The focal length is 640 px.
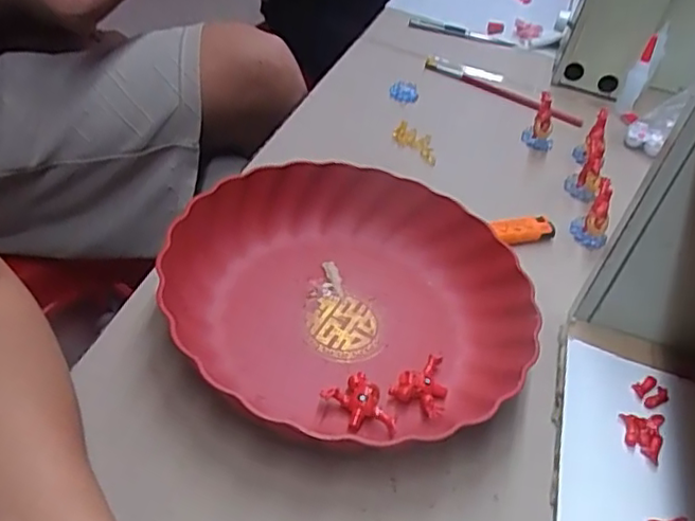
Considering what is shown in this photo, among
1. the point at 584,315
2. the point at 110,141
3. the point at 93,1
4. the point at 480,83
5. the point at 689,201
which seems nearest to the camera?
the point at 689,201

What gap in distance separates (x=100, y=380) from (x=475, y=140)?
507 millimetres

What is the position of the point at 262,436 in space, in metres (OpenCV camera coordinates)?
(-0.051, 0.105, 0.385)

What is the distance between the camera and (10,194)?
0.699 metres

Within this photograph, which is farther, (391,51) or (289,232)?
(391,51)

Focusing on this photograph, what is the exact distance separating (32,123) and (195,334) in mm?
372

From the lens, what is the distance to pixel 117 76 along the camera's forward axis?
0.662 metres

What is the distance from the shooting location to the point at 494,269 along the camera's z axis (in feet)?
1.584

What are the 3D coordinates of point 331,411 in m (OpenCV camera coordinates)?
(-0.010, 0.094, 0.402)

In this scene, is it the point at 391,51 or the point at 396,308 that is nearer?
the point at 396,308

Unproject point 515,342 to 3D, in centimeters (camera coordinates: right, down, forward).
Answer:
(11.2, 5.5, 43.0)

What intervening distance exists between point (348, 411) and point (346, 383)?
0.018 meters

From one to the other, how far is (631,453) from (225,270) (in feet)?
0.970

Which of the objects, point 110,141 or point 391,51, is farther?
point 391,51

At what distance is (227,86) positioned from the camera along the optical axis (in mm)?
695

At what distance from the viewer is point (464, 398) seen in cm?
42.2

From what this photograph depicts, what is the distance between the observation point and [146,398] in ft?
1.273

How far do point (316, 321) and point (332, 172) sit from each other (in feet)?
0.445

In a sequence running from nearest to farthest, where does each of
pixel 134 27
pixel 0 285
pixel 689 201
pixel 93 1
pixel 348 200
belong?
pixel 0 285 → pixel 689 201 → pixel 348 200 → pixel 93 1 → pixel 134 27

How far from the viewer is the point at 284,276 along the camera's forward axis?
0.486 meters

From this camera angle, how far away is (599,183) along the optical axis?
59.2cm

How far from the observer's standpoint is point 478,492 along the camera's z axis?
382mm

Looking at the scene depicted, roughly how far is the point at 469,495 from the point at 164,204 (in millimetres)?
479
